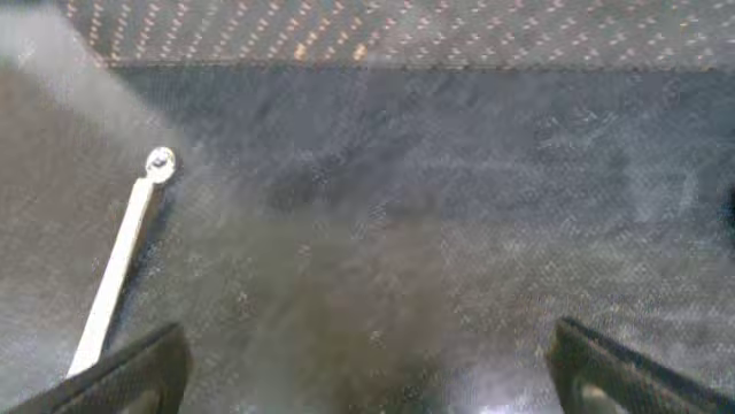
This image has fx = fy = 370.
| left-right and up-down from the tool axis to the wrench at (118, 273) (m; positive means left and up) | [+0.18, -0.08] |
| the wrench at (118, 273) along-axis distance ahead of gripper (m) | 0.13 |
